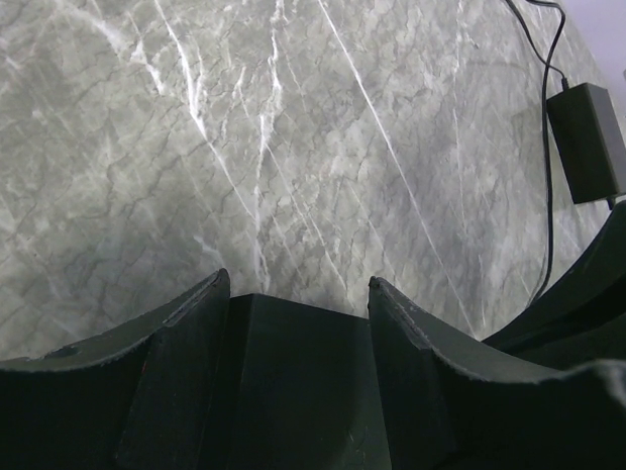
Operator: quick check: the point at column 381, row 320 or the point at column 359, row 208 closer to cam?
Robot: point at column 381, row 320
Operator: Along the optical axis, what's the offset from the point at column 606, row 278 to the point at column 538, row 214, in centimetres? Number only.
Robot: 18.8
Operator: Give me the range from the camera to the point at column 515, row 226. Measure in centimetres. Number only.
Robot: 29.4
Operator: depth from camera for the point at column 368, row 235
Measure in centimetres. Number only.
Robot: 20.5
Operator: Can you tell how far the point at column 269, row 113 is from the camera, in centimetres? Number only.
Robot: 18.5
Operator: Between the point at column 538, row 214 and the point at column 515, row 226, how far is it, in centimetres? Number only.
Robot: 4.3
